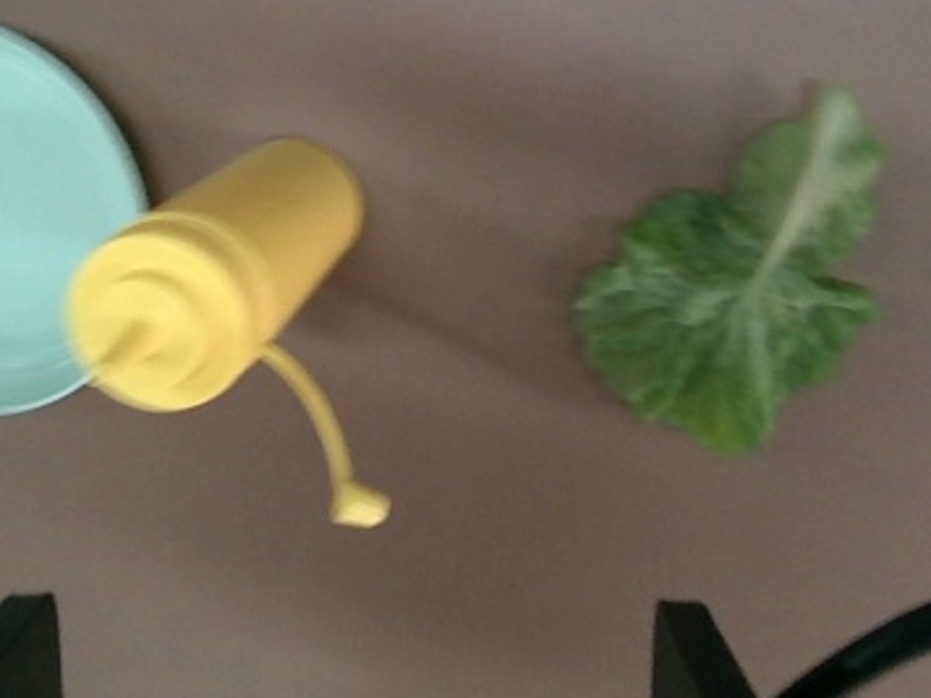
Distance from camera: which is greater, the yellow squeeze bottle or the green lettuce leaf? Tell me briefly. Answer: Farther: the green lettuce leaf
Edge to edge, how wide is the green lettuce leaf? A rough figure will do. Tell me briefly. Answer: Roughly 102 millimeters.
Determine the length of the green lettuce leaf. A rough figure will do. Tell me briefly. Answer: Approximately 158 millimeters.
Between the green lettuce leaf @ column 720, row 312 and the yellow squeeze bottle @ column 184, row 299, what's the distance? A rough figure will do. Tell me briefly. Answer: Close to 244 millimeters.
